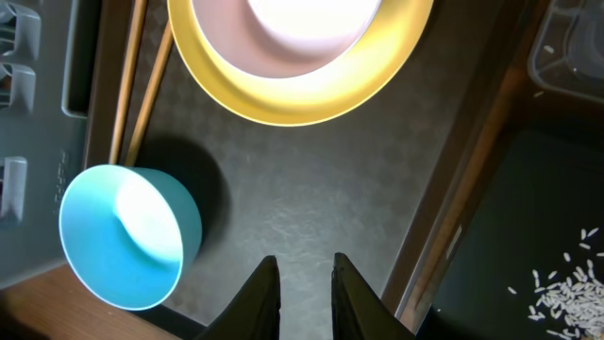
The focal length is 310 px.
Q1. What is the Euclidean distance from the gripper fingertips to the bowl at (277, 38) (cm)? A rough figure will do.
A1. 18cm

